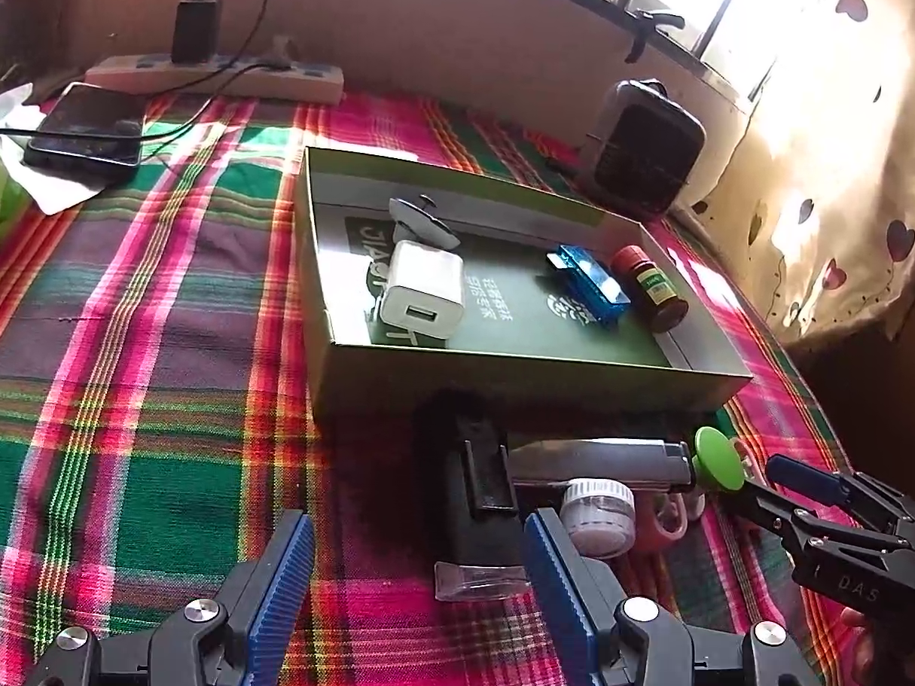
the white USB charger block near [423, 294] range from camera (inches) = 7.2
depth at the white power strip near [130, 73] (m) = 0.283
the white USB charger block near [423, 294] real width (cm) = 3.2
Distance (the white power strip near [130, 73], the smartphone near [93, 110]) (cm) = 11.7
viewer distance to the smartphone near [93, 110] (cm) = 21.9
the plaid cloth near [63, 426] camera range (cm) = 12.3
